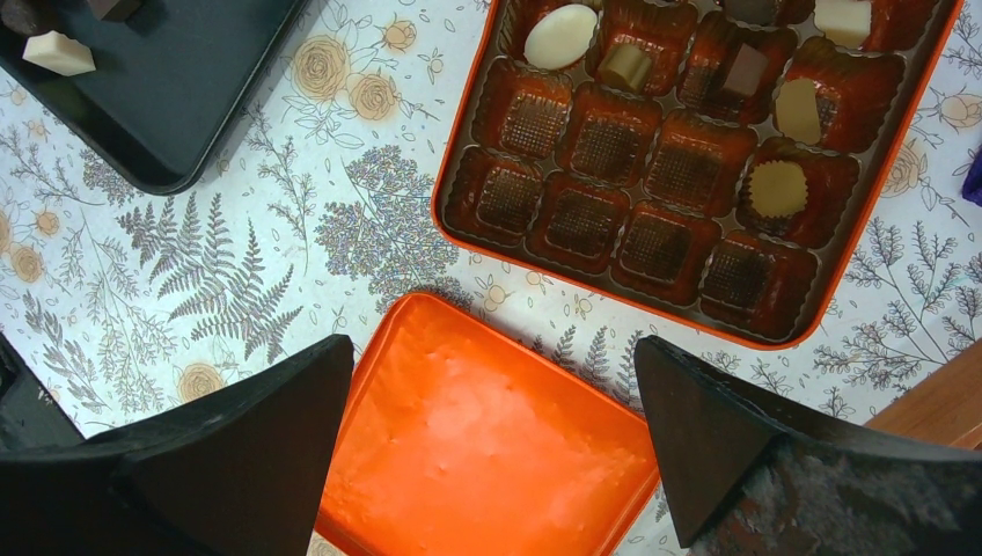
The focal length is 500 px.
Prompt: How far from the camera would you say the orange box at (x=496, y=463) is?
(A) 30.8cm
(B) 63.2cm
(C) 15.0cm
(D) 7.3cm
Response: A

Prompt: Camera distance of the black tray at (x=152, y=109)?
(A) 62.1cm
(B) 33.9cm
Response: B

Prompt: Side offset from my fingertips to the orange box at (x=496, y=463)?
Response: Right 0.1cm

Prompt: Quick one: lateral offset from the jaws to the black tray at (x=152, y=109)?
(A) left 23.4cm
(B) right 23.4cm
Response: A

